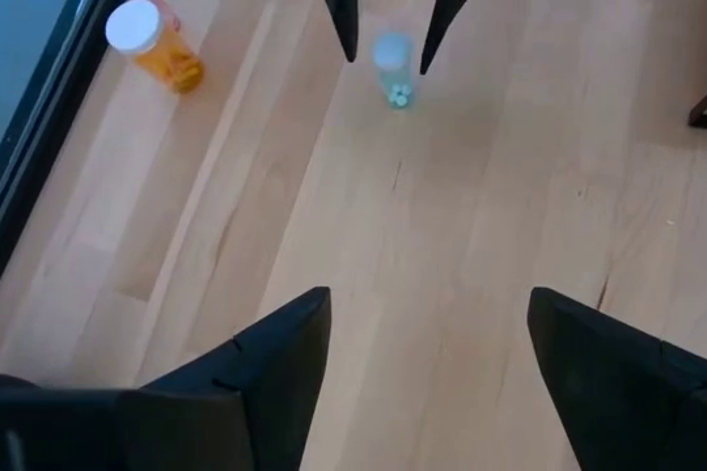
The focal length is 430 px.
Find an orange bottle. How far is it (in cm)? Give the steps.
Location: (143, 37)
Opposite edges: (139, 64), (175, 28)
Apparent span = √((175 − 139)² + (64 − 28)²) = 51 px
Physical span ≈ 4.1 cm
Depth = focal length × physical span / apparent span = 430 × 4.1 / 51 = 34.6 cm
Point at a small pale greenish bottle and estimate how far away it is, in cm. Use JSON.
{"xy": [393, 43], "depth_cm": 29.0}
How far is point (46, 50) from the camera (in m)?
0.40
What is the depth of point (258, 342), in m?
0.07
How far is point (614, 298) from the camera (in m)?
0.29
